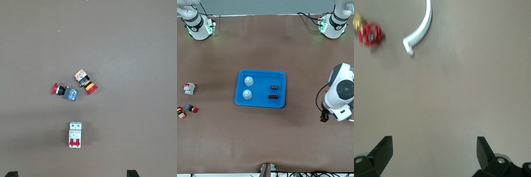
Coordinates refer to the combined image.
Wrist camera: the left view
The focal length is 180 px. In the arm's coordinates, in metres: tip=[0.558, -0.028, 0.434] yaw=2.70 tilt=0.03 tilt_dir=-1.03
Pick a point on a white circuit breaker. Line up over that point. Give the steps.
White circuit breaker: at (75, 135)
Going straight down, the gripper lands at: (83, 111)
Error right in the image: about -0.025 m
Error up in the image: about -0.059 m
Image right, in the arm's axes = (cos(yaw), sin(yaw)) = (cos(2.70), sin(2.70)) = (-0.904, 0.427)
Image up, in the arm's axes = (-sin(yaw), cos(yaw)) = (-0.427, -0.904)
Move = error right * image right + error up * image up = -0.025 * (-0.904, 0.427) + (-0.059) * (-0.427, -0.904) = (0.048, 0.043) m
Goal = tip + move = (0.558, -0.028) + (0.048, 0.043) = (0.606, 0.015) m
Distance to move = sqrt(0.048^2 + 0.043^2) = 0.064 m
Lined up already (within 0.02 m)? 0.064 >= 0.02, so no
